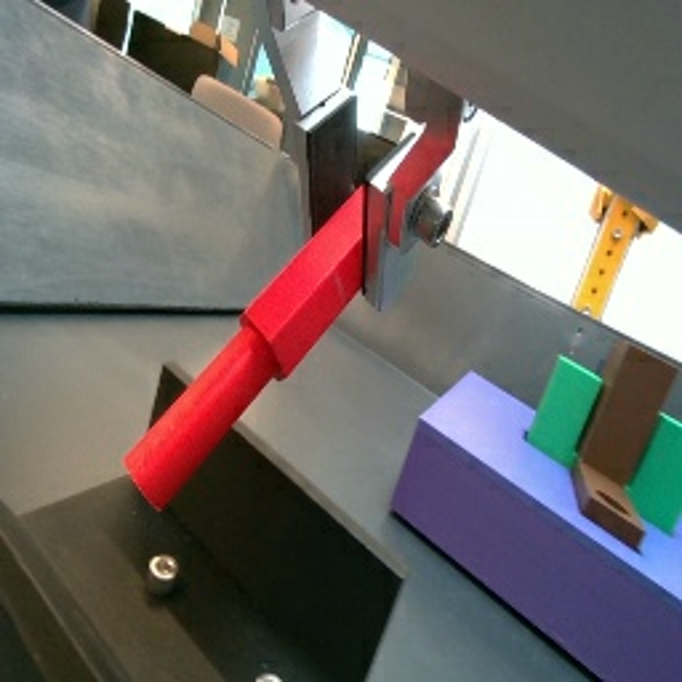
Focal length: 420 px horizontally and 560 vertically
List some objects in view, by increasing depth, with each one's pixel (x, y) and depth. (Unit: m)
1. metal screw: [430, 225]; 0.118 m
2. metal screw: [163, 571]; 0.149 m
3. purple block: [472, 483]; 0.245 m
4. brown plastic bracket: [638, 382]; 0.277 m
5. green plastic block: [656, 483]; 0.285 m
6. green plastic block: [571, 392]; 0.308 m
7. yellow metal post: [619, 219]; 0.514 m
8. beige chair: [230, 105]; 1.842 m

